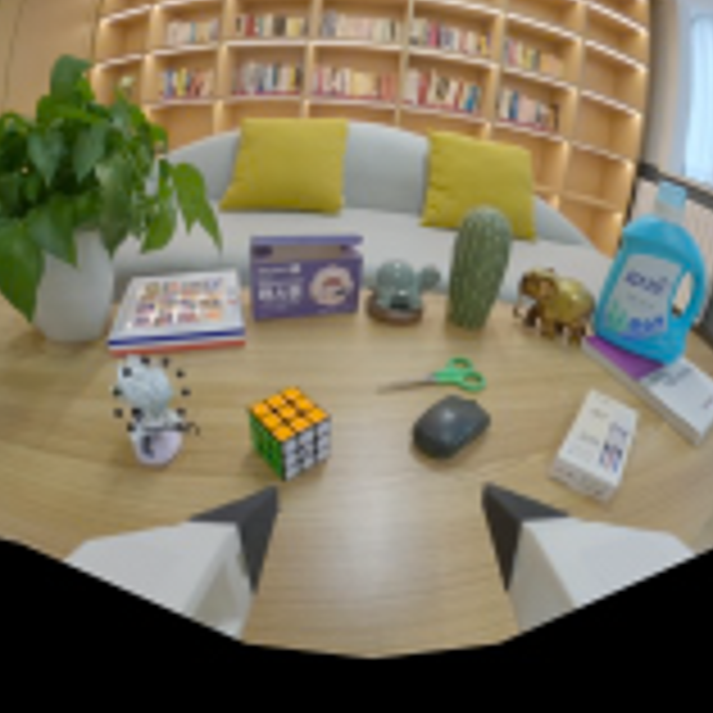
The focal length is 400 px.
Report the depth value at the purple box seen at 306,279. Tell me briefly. Somewhere near 547 mm.
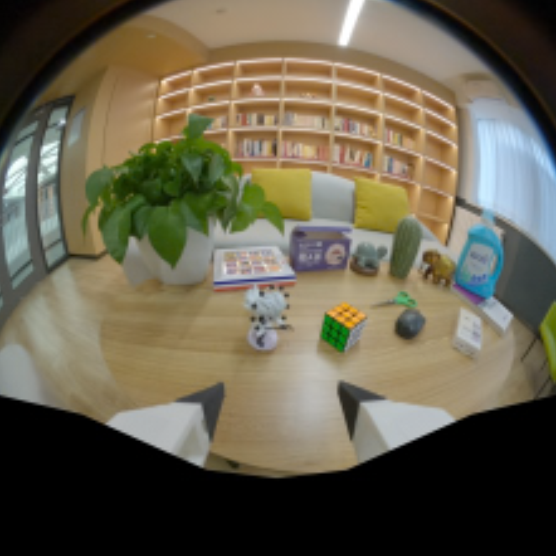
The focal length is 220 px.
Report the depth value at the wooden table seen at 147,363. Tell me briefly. Somewhere near 285 mm.
